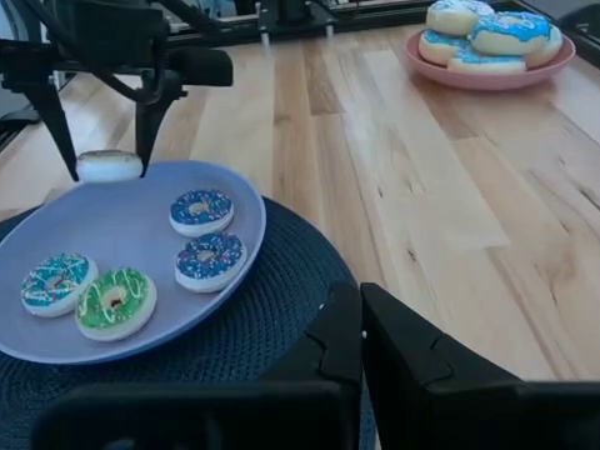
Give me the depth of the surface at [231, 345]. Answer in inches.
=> The depth is 9.6 in.
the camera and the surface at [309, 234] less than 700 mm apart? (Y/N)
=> Y.
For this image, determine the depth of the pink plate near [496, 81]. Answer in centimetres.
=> Approximately 43.4 cm.
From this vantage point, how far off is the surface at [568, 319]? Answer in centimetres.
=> I'd estimate 23.4 cm.
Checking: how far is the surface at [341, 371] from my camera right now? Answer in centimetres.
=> 6.0 cm.
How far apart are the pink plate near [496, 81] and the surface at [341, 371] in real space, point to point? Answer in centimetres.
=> My estimate is 46.4 cm.
